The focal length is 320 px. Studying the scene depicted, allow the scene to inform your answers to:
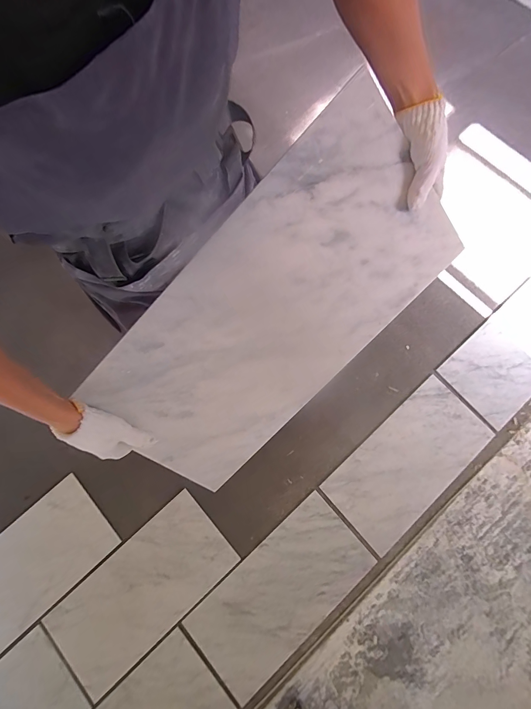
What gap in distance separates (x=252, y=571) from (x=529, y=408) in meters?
1.17

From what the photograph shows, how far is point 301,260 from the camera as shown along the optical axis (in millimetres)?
461

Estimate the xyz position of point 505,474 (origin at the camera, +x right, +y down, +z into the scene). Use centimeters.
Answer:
(87.0, 43.6, 117.1)

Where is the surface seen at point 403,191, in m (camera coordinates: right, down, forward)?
(0.196, -0.232, 0.459)

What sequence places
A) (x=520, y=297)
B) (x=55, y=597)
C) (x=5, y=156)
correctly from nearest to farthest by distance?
(x=5, y=156) → (x=55, y=597) → (x=520, y=297)

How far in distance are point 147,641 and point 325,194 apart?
1.41 m

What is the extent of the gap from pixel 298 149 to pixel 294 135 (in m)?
1.54

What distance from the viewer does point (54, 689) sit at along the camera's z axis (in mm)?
1052

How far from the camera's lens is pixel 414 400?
1214 mm

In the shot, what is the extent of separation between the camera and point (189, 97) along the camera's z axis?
0.717 feet

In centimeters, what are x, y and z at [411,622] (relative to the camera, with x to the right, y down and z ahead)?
(49.0, 89.7, 108.1)

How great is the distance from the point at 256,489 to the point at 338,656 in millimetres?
582

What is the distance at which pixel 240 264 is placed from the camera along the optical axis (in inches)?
17.40

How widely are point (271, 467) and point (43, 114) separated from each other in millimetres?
1210

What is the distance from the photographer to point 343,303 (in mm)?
507

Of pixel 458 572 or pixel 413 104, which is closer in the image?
pixel 413 104

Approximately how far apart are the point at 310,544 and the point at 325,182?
112.1 cm

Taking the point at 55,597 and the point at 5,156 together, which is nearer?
the point at 5,156

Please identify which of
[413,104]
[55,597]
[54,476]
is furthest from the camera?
[54,476]

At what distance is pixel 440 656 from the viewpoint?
1055 mm

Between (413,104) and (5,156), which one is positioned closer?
(5,156)

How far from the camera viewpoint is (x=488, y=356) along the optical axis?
4.041ft

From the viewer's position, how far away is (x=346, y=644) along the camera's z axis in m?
1.07
